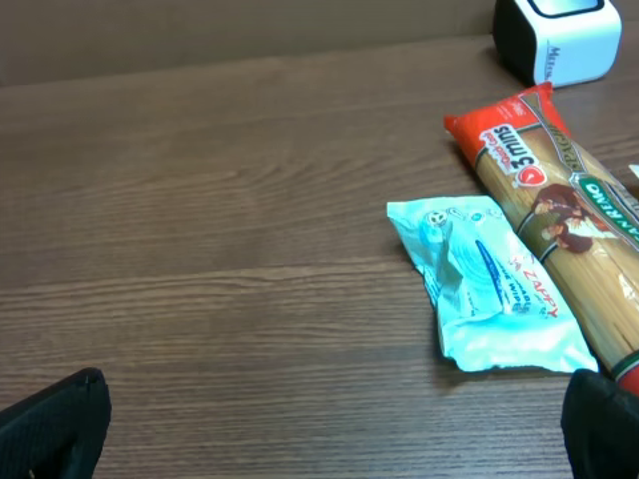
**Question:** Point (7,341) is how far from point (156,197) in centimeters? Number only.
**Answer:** 15.7

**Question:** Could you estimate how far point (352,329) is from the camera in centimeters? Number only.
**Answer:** 26.7

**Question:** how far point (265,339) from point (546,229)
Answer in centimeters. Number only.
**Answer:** 18.8

